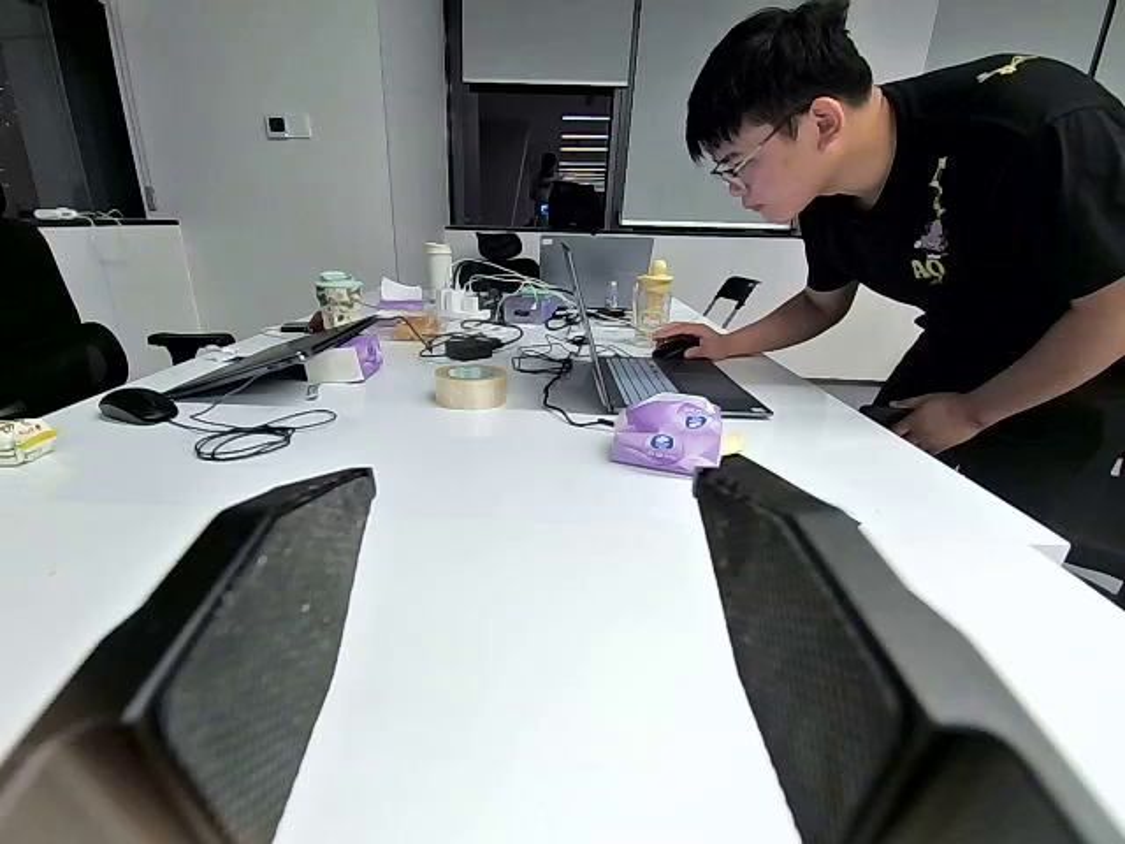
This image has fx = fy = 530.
So the gripper opens to 20 centimetres. Is the tape roll seen at (470,385) too wide for it?
a. No b. Yes
Answer: a
To put the tape roll seen at (470,385) where the laptop seen at (642,361) is, should it go right or left in the photo?
a. right b. left
Answer: a
